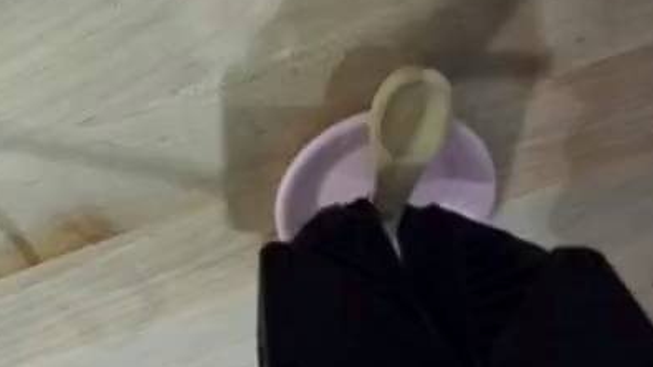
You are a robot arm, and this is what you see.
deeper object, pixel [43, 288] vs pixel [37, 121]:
Pixel [43, 288].
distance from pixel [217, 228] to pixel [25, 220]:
71 millimetres.
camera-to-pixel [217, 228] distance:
228 millimetres.
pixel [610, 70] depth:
223 millimetres.
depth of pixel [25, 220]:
210 millimetres.
